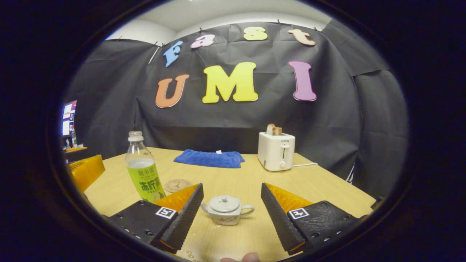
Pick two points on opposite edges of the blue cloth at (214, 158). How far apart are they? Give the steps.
Physical span ≈ 36.1 cm
Edge pixels: (176, 157), (244, 160)
Apparent span = √((244 − 176)² + (160 − 157)²) = 68 px
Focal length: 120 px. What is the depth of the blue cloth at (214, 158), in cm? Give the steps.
Distance from the camera = focal length × physical span ÷ apparent span = 120 × 36.1 ÷ 68 = 63.7 cm
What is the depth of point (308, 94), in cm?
53.3
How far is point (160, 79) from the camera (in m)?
0.82
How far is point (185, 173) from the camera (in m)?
0.43
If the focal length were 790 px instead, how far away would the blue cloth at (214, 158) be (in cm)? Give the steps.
Distance from the camera = focal length × physical span ÷ apparent span = 790 × 36.1 ÷ 68 = 419.4 cm
